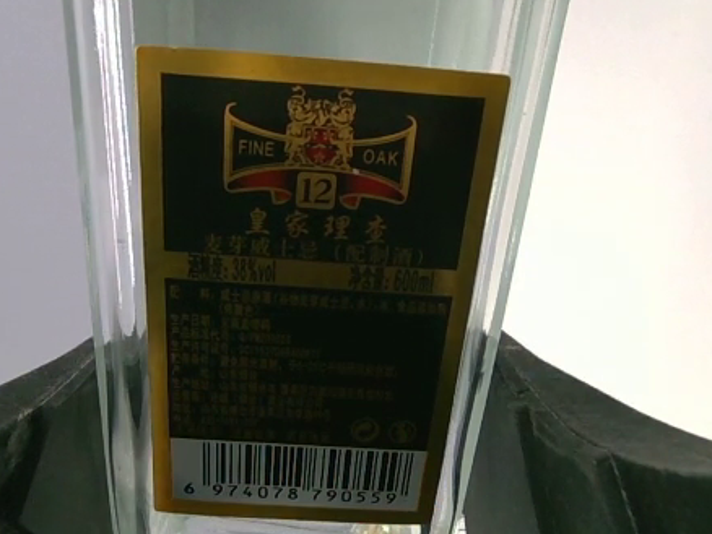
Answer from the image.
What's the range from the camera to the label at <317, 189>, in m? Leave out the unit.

0.083

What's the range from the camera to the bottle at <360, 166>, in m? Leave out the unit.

0.081

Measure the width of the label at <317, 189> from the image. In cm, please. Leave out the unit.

4.6

